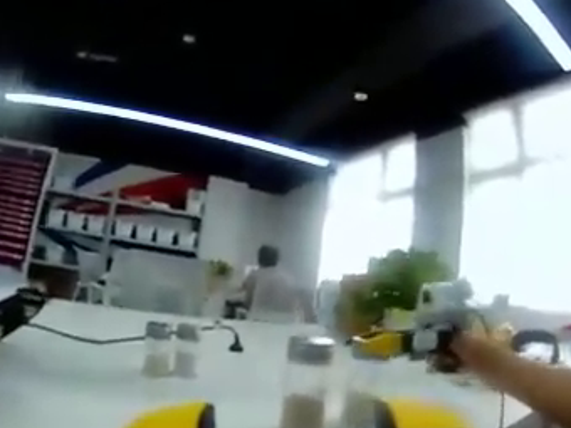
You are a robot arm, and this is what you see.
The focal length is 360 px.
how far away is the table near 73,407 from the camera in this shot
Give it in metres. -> 0.32
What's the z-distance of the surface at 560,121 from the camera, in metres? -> 2.08
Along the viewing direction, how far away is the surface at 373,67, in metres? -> 3.01
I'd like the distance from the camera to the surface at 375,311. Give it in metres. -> 1.23
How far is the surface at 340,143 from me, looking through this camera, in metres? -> 4.60
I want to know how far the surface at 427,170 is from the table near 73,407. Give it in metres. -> 3.58
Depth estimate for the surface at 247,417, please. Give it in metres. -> 0.40
